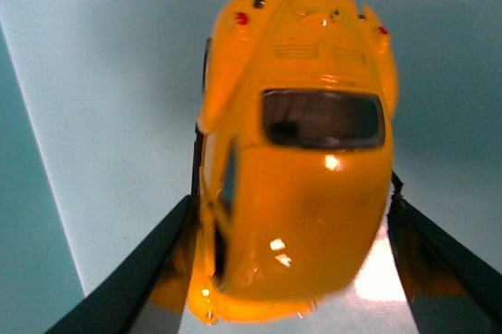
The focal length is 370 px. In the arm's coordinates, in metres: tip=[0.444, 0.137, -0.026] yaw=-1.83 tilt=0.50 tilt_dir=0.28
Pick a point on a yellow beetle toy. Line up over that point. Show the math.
Yellow beetle toy: at (303, 144)
Spot straight below the gripper: (283, 197)
Gap right in the picture: about 0.008 m
Gap up in the picture: about 0.021 m
Picture right, in the arm's axes = (cos(yaw), sin(yaw)) = (cos(-1.83), sin(-1.83)) = (-0.256, -0.967)
Picture up, in the arm's axes = (-sin(yaw), cos(yaw)) = (0.967, -0.256)
Move = gap right * picture right + gap up * picture up = 0.008 * (-0.256, -0.967) + 0.021 * (0.967, -0.256) = (0.018, -0.013) m
Goal = tip + move = (0.444, 0.137) + (0.018, -0.013) = (0.462, 0.124) m
Length of the move = sqrt(0.018^2 + (-0.013)^2) = 0.022 m
Lined up before the move (within 0.02 m)? 0.022 >= 0.02, so no
